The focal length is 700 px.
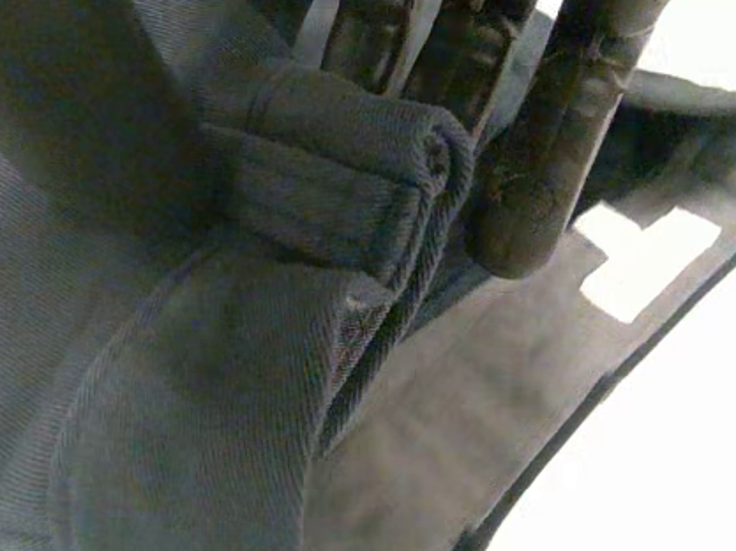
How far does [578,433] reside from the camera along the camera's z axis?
176 millimetres

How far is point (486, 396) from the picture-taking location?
17.8 centimetres

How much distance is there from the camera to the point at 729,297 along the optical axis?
228 mm

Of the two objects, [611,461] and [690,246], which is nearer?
[611,461]

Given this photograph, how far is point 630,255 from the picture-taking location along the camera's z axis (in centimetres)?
23.2

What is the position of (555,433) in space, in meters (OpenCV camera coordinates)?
(0.045, 0.038, 0.175)

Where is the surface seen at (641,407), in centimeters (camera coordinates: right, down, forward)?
(7.0, 3.4, 18.6)

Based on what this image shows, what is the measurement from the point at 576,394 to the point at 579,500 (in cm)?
3.0

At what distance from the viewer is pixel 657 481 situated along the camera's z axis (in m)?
0.17

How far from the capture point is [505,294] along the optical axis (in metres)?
0.21

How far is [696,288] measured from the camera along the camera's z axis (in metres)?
0.23

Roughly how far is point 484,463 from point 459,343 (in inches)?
1.41

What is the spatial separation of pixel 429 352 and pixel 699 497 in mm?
70

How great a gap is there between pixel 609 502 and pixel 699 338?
6.9cm

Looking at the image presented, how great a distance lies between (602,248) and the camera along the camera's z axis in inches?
9.12
